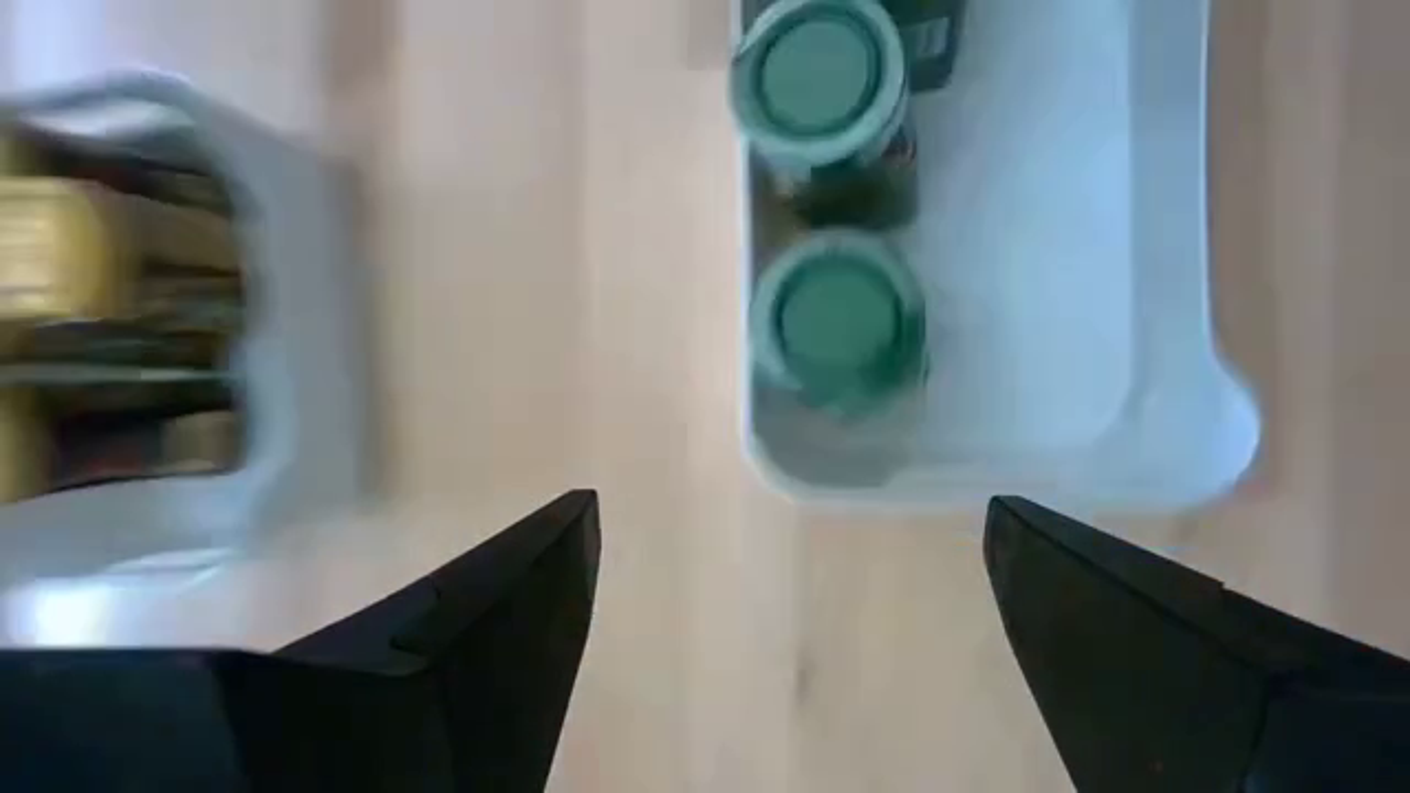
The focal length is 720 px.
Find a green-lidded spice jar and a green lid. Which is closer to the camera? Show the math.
Green-lidded spice jar: pixel (937, 34), depth ≈ 21.8 cm
Green lid: pixel (820, 62), depth ≈ 16.5 cm
Depths: 16.5 < 21.8
Closer to the camera: green lid
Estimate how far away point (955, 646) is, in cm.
27.4
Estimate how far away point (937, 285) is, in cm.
26.5
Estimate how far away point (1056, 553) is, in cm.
8.5
